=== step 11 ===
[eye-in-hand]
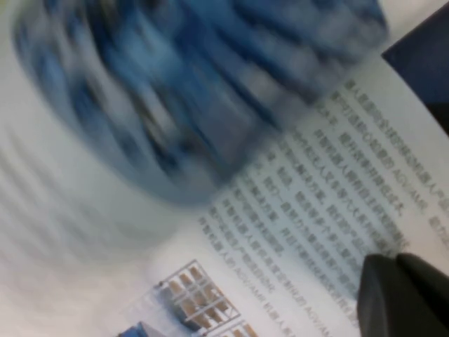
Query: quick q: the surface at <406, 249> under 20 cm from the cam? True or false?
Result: True
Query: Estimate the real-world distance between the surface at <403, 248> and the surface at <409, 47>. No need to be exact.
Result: 6 cm
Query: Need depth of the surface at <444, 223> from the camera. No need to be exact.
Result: 12 cm
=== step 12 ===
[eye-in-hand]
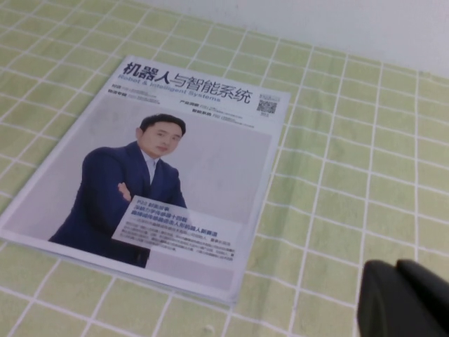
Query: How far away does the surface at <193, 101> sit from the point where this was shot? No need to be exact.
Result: 50 cm
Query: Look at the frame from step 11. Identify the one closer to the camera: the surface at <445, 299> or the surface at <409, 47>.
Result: The surface at <445, 299>
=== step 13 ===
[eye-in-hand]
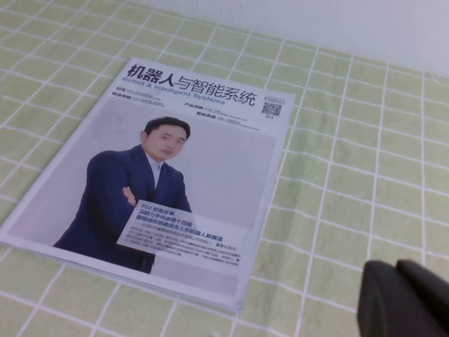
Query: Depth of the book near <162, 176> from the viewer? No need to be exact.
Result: 42 cm
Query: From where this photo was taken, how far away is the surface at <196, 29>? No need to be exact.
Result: 61 cm
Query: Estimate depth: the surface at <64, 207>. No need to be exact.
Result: 39 cm
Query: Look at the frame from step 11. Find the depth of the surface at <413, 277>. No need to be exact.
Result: 10 cm
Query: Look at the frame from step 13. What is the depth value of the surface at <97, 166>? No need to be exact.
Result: 42 cm
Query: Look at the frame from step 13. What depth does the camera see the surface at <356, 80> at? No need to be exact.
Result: 56 cm
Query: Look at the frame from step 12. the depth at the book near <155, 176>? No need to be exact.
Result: 42 cm
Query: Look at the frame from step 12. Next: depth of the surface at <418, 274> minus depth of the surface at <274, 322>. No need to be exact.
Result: -23 cm
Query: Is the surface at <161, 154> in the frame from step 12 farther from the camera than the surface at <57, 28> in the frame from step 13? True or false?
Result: False
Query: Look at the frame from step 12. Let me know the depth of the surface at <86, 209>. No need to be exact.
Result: 39 cm
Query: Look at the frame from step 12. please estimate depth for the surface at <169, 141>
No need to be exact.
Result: 46 cm
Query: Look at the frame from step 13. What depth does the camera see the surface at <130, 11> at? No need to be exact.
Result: 63 cm
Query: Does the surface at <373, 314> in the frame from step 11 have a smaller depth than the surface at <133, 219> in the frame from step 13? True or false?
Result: True
